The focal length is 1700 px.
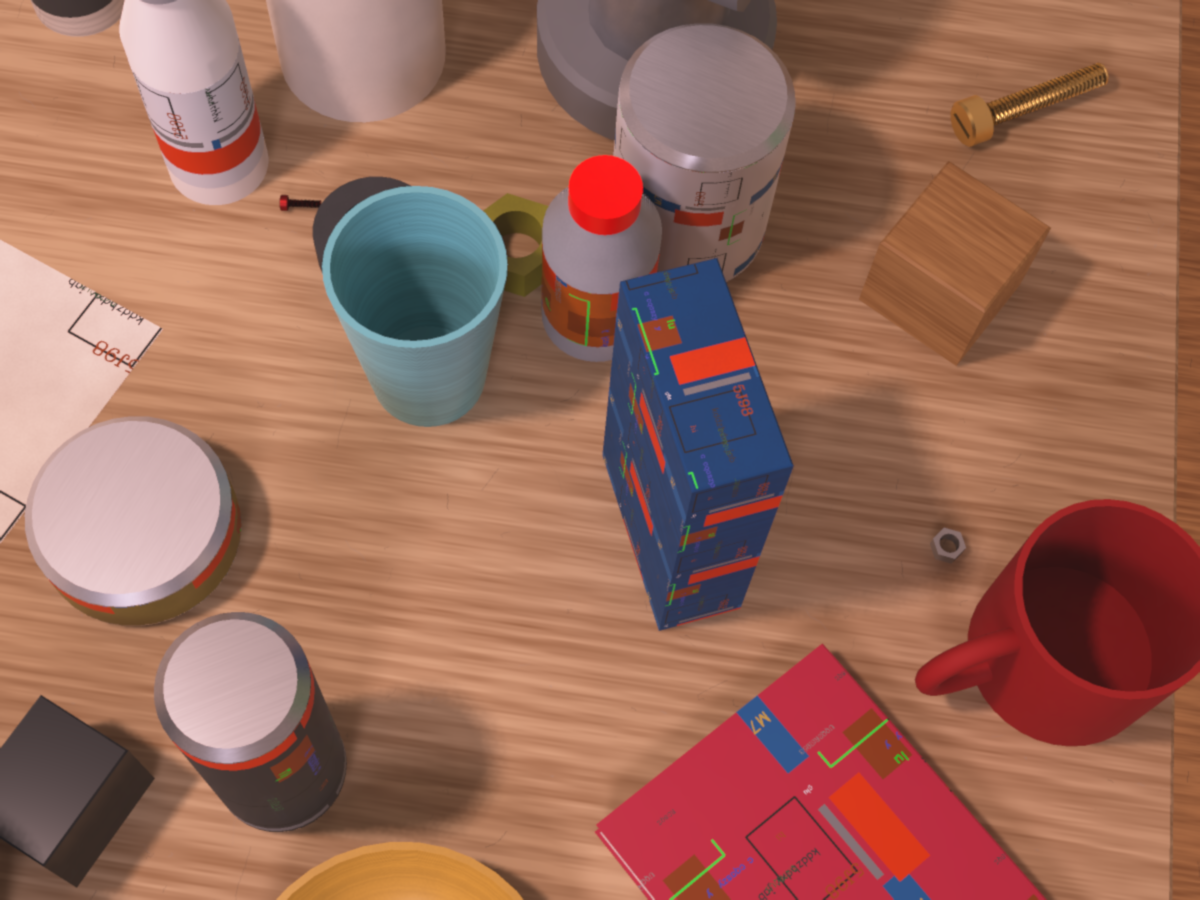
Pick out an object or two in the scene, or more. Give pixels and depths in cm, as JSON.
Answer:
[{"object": "can", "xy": [133, 520], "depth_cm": 70.3}, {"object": "block", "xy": [65, 790], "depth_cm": 64.3}]

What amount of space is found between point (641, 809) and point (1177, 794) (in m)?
0.835

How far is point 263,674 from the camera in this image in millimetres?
579

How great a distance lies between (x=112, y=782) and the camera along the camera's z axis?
0.652m

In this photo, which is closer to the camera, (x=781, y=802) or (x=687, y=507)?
(x=687, y=507)

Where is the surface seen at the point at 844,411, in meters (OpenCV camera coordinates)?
(0.111, -0.018, 0.774)

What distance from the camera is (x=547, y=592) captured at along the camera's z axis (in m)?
0.735

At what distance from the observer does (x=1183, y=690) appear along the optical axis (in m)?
1.409

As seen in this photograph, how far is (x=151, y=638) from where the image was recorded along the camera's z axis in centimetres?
72.0

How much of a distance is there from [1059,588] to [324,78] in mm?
407

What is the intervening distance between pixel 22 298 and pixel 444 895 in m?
0.337

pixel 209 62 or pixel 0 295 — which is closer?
pixel 209 62

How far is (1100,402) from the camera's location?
781 mm

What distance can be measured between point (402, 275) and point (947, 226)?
0.240 m

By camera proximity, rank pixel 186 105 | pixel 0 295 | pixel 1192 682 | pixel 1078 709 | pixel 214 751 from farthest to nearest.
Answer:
pixel 1192 682 > pixel 0 295 > pixel 186 105 > pixel 1078 709 > pixel 214 751

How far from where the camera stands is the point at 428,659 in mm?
721

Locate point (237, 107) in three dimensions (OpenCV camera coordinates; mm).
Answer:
(-159, -151, 749)

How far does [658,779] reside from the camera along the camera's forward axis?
2.258 ft
